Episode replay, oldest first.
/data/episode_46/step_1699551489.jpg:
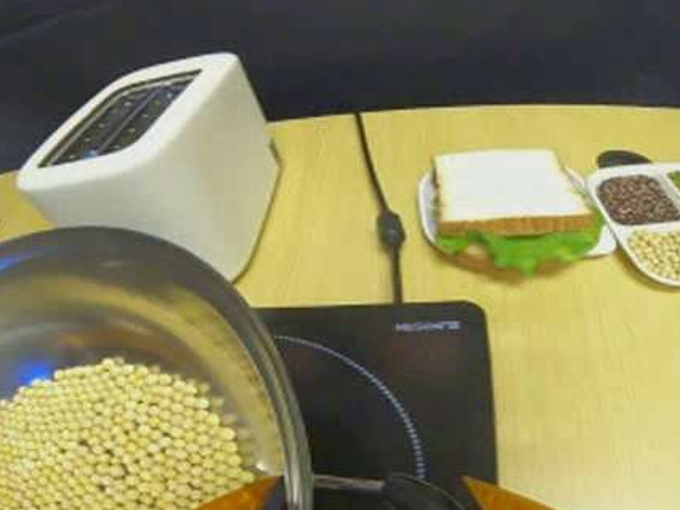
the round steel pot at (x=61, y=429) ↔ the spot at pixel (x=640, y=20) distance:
0.757 meters
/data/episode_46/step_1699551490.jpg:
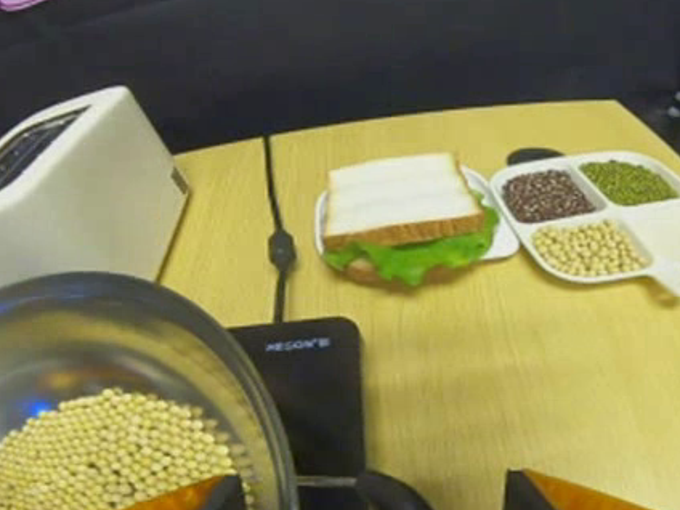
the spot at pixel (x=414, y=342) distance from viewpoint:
0.269 meters
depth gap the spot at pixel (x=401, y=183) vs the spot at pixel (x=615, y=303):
0.055 meters
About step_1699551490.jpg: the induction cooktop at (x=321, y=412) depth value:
0.206 meters
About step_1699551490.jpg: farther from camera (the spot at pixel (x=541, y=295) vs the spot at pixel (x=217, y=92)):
the spot at pixel (x=217, y=92)
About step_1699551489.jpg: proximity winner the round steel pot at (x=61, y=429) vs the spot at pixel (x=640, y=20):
the round steel pot at (x=61, y=429)
